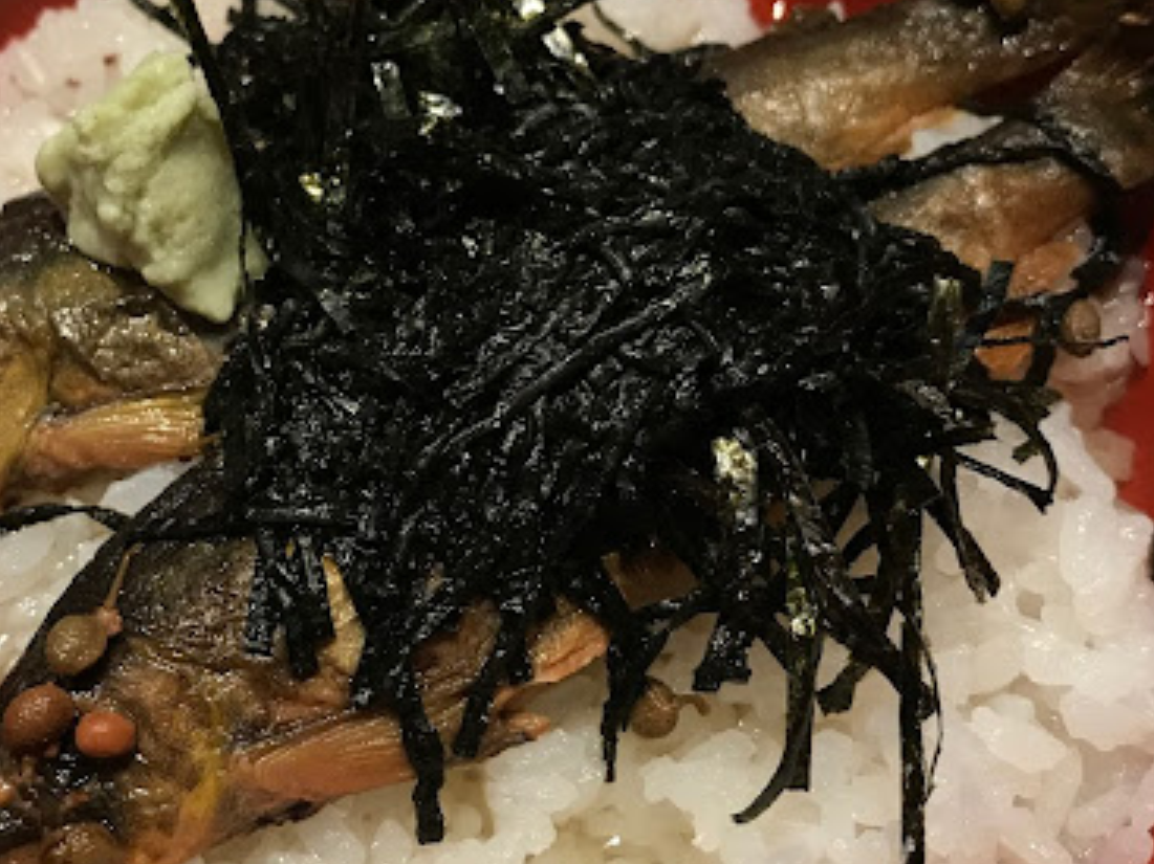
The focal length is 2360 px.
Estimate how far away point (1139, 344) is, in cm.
24.9
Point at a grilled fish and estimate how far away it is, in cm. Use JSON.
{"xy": [187, 721], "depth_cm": 20.3}
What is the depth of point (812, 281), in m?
0.218
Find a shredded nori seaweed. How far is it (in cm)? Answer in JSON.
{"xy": [580, 356], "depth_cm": 21.2}
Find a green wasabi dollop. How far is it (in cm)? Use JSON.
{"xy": [155, 186], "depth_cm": 22.9}
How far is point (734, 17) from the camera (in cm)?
27.6
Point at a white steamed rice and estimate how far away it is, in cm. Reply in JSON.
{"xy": [548, 815], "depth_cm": 21.4}
